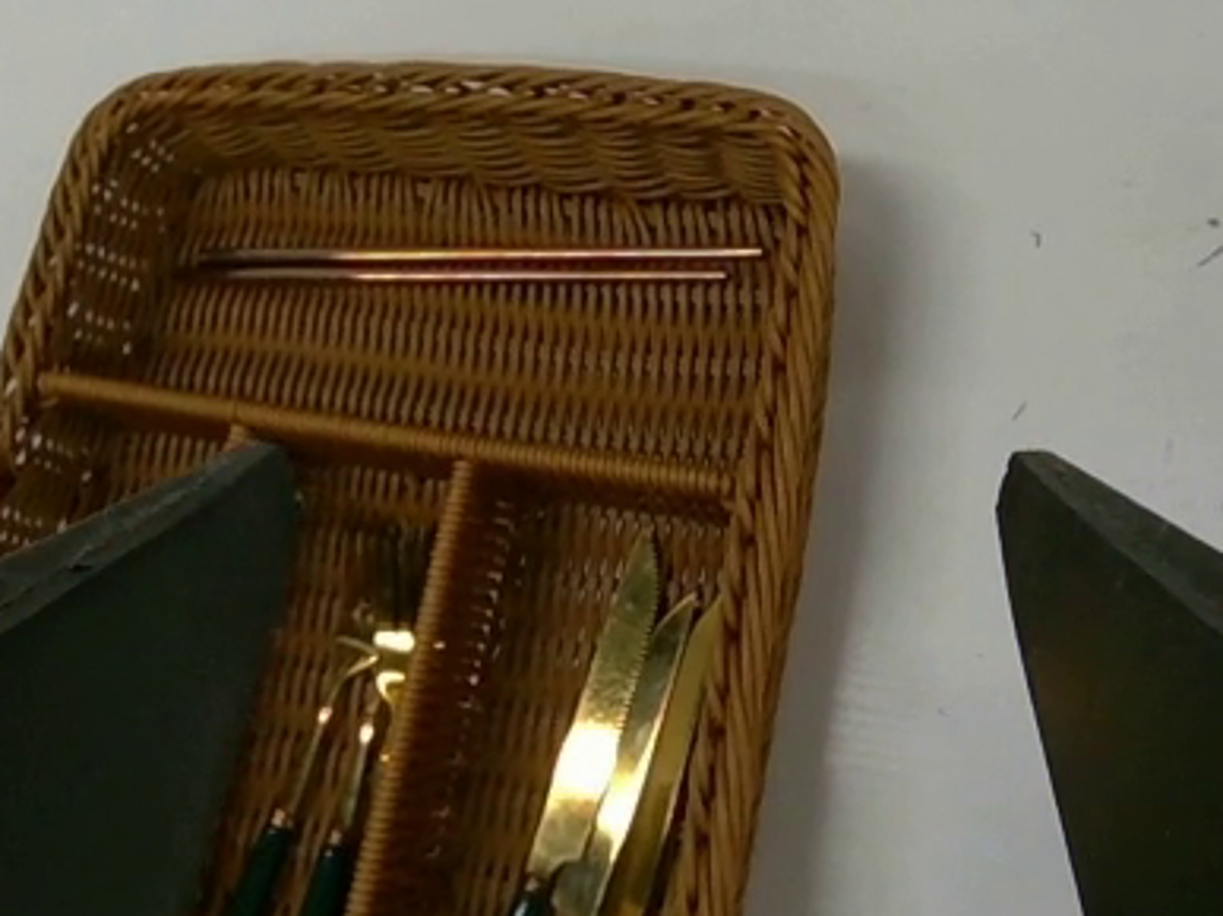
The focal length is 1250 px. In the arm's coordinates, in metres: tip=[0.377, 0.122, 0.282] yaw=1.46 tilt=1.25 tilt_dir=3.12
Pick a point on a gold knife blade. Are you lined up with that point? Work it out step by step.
Gold knife blade: at (586, 759)
Going straight down, the gripper lands at: (905, 667)
Offset right in the image ≈ -0.099 m
Offset up in the image ≈ -0.027 m
Image right, in the arm's axes = (cos(yaw), sin(yaw)) = (cos(1.46), sin(1.46)) = (0.111, 0.994)
Image up, in the arm's axes = (-sin(yaw), cos(yaw)) = (-0.994, 0.111)
Move = offset right × image right + offset up × image up = -0.099 × (0.111, 0.994) + (-0.027) × (-0.994, 0.111) = (0.016, -0.101) m
Target = tip + move = (0.377, 0.122) + (0.016, -0.101) = (0.393, 0.021) m
Distance to move = √(0.016² + (-0.101)²) = 0.102 m
Lined up (within 0.02 m)? 0.102 ≥ 0.02, so no
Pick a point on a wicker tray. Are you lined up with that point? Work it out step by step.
Wicker tray: at (712, 405)
Going straight down, the gripper lands at: (905, 667)
Offset right in the image ≈ -0.058 m
Offset up in the image ≈ 0.086 m
Image right, in the arm's axes = (cos(yaw), sin(yaw)) = (cos(1.46), sin(1.46)) = (0.111, 0.994)
Image up, in the arm's axes = (-sin(yaw), cos(yaw)) = (-0.994, 0.111)
Move = offset right × image right + offset up × image up = -0.058 × (0.111, 0.994) + 0.086 × (-0.994, 0.111) = (-0.092, -0.048) m
Target = tip + move = (0.377, 0.122) + (-0.092, -0.048) = (0.285, 0.074) m
Distance to move = √((-0.092)² + (-0.048)²) = 0.104 m
Lined up (within 0.02 m)? 0.104 ≥ 0.02, so no
